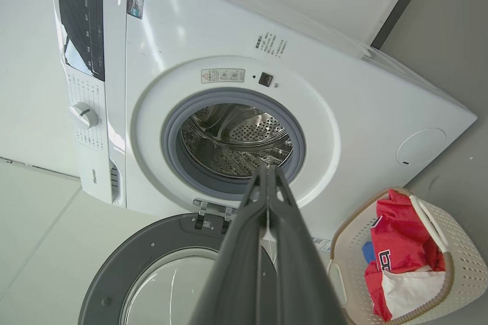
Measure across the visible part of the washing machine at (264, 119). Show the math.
Actual size: about 87.4 cm
Edge pixels: (71, 119), (475, 119)
Size in the image = 475 - 71 = 404 px
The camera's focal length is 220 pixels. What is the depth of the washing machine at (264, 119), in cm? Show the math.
Distance from the camera = focal length * actual size / size in the image = 220 * 87.4 / 404 = 47.6 cm
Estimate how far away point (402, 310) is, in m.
0.439
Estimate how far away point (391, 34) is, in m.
0.880
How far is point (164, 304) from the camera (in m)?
0.514
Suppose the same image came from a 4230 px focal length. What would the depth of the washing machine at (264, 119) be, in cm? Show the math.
Distance from the camera = focal length * actual size / size in the image = 4230 * 87.4 / 404 = 915.1 cm
